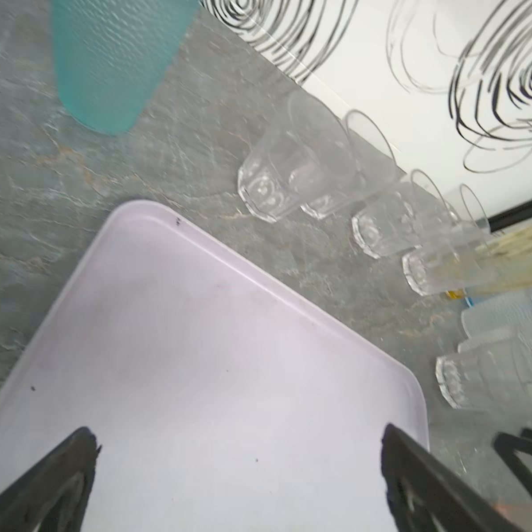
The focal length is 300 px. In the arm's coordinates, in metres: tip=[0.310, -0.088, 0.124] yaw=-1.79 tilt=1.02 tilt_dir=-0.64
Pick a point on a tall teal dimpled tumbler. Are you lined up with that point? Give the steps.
Tall teal dimpled tumbler: pixel (116, 39)
Going straight down, the gripper lands at: (131, 431)
Offset right in the image ≈ -0.059 m
Offset up in the image ≈ 0.192 m
Image right, in the arm's axes = (cos(yaw), sin(yaw)) = (cos(-1.79), sin(-1.79)) = (-0.217, -0.976)
Image up, in the arm's axes = (-sin(yaw), cos(yaw)) = (0.976, -0.217)
Move = offset right × image right + offset up × image up = -0.059 × (-0.217, -0.976) + 0.192 × (0.976, -0.217) = (0.200, 0.016) m
New position = tip + move = (0.310, -0.088) + (0.200, 0.016) = (0.510, -0.072) m
Length of the move = √(0.200² + 0.016²) = 0.201 m
Lined up (within 0.02 m)? 0.201 ≥ 0.02, so no
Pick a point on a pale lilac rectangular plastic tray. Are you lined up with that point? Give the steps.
Pale lilac rectangular plastic tray: pixel (232, 396)
Going straight down, the gripper lands at: (131, 431)
Offset right in the image ≈ 0.072 m
Offset up in the image ≈ 0.020 m
Image right, in the arm's axes = (cos(yaw), sin(yaw)) = (cos(-1.79), sin(-1.79)) = (-0.217, -0.976)
Image up, in the arm's axes = (-sin(yaw), cos(yaw)) = (0.976, -0.217)
Move = offset right × image right + offset up × image up = 0.072 × (-0.217, -0.976) + 0.020 × (0.976, -0.217) = (0.004, -0.075) m
New position = tip + move = (0.310, -0.088) + (0.004, -0.075) = (0.314, -0.163) m
Length of the move = √(0.004² + (-0.075)²) = 0.075 m
Lined up (within 0.02 m)? 0.075 ≥ 0.02, so no
